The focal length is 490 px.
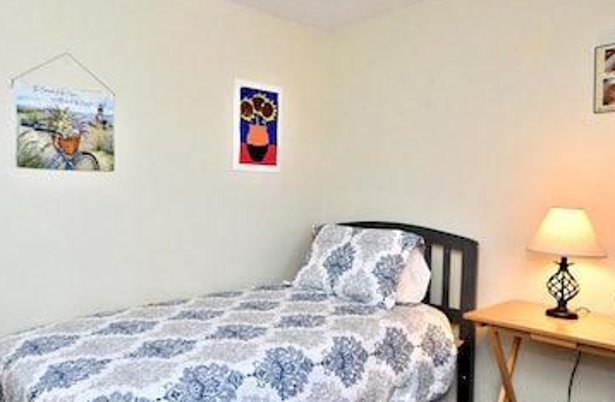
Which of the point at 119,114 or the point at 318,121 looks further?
the point at 318,121

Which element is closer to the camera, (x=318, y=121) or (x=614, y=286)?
(x=614, y=286)

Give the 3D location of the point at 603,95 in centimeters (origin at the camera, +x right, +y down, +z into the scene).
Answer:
(132, -48, 241)

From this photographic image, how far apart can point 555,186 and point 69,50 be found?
95.0 inches

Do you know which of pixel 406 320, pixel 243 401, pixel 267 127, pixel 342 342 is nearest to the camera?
pixel 243 401

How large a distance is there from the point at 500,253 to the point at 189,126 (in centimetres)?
181

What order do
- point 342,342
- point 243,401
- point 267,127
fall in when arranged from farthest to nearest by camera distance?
1. point 267,127
2. point 342,342
3. point 243,401

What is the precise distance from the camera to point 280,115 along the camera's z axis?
3.23m

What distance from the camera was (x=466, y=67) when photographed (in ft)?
9.33

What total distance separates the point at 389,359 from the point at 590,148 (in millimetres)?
1349

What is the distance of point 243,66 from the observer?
299cm

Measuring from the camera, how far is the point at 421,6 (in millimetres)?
3011

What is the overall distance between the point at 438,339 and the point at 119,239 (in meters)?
1.68

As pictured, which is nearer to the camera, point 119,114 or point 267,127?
point 119,114

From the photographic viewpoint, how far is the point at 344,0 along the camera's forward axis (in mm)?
2937

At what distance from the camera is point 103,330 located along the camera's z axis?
195 centimetres

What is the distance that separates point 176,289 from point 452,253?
1.56m

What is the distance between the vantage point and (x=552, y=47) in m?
2.57

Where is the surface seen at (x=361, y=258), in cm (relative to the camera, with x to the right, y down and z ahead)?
(28, 32, 273)

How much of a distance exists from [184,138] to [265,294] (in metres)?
0.98

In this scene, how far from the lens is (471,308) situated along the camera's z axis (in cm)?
276

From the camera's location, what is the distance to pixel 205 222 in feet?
9.21

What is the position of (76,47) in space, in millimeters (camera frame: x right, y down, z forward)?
(-1092, -722, 2221)
